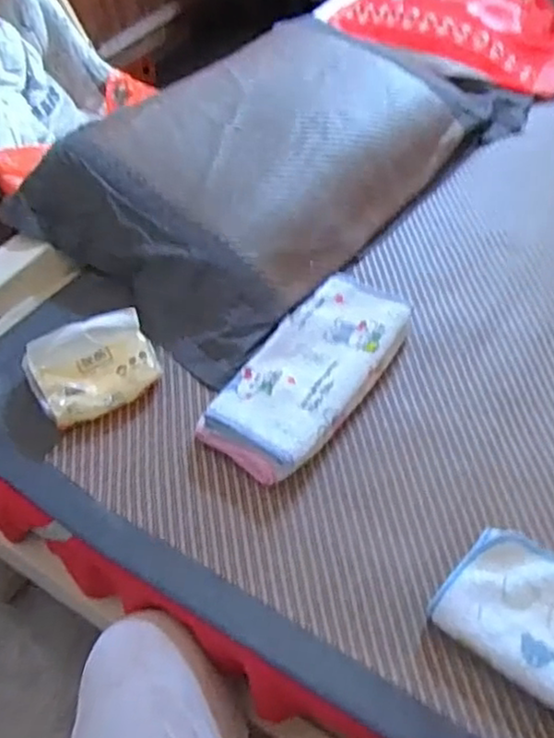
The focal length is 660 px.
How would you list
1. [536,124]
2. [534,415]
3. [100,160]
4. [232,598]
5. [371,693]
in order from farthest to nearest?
[536,124]
[100,160]
[534,415]
[232,598]
[371,693]

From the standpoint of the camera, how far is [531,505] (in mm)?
640

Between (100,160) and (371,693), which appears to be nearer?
(371,693)

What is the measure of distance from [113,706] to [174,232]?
0.501m

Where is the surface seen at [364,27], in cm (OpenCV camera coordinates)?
(15.6, -60.6, 117.0)

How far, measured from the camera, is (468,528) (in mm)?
620

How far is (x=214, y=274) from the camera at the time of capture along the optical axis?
2.516ft

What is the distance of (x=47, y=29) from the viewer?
4.571 feet

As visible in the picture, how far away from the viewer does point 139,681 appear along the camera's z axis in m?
0.547

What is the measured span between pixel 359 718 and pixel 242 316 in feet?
1.413

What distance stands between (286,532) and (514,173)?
66.7cm

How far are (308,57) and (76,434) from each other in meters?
0.641

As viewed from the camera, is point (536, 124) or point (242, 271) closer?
point (242, 271)

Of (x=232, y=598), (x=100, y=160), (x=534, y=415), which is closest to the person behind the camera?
(x=232, y=598)

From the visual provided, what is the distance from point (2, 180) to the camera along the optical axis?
122.6cm

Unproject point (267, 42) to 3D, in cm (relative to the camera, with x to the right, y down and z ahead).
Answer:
(-1.4, -50.3, 102.4)

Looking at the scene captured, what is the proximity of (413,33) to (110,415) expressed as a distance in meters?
0.855

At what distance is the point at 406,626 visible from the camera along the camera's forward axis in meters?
0.563

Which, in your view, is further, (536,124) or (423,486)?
(536,124)

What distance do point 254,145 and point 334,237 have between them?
0.160 m

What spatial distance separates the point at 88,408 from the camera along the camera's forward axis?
0.695m

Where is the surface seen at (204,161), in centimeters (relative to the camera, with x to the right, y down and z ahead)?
(-8.9, -25.5, 81.8)

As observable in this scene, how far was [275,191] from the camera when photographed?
814mm
